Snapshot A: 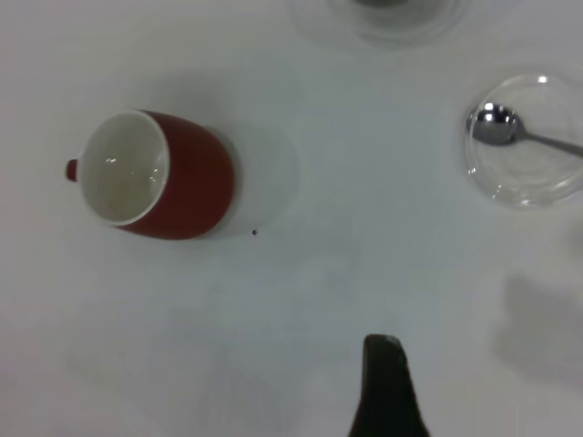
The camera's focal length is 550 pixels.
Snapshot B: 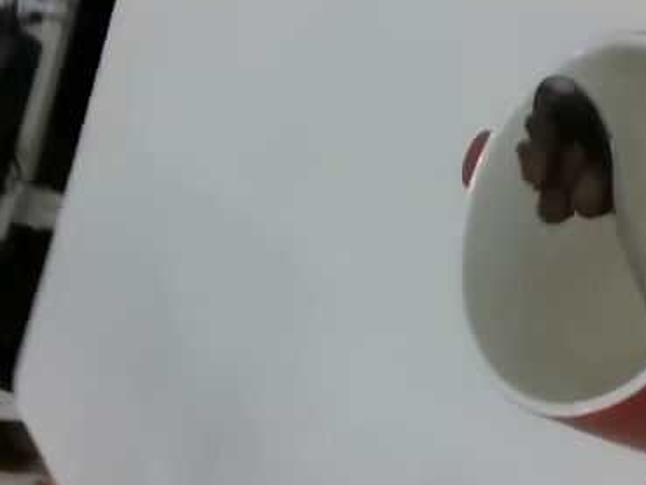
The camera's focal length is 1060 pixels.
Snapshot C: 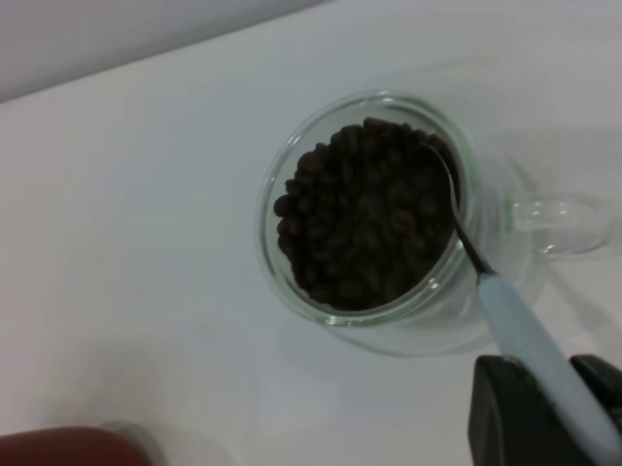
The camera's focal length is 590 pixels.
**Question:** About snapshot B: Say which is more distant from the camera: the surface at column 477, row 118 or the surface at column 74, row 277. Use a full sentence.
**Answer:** Between the surface at column 477, row 118 and the surface at column 74, row 277, the object deeper in the scene is the surface at column 74, row 277.

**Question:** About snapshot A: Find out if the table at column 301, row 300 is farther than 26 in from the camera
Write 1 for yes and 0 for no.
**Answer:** 0

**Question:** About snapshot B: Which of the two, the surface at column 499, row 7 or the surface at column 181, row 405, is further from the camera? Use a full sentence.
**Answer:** Of the surface at column 499, row 7 and the surface at column 181, row 405, the one sitting further away is the surface at column 181, row 405.

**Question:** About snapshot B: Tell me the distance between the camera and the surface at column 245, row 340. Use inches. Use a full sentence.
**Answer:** The distance from the camera to the surface at column 245, row 340 comes out to 20.6 in.

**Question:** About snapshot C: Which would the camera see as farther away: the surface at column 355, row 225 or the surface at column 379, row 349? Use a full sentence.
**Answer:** Measured from the camera, the farther of the surface at column 355, row 225 and the surface at column 379, row 349 is the surface at column 379, row 349.

